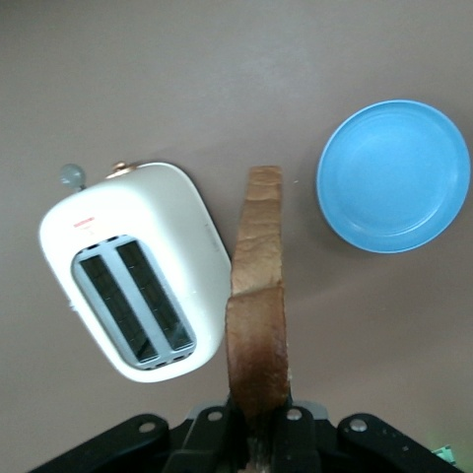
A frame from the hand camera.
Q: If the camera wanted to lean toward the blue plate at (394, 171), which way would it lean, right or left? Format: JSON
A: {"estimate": "right"}
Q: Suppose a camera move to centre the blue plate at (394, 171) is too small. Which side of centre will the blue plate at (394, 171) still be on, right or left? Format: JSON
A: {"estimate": "right"}
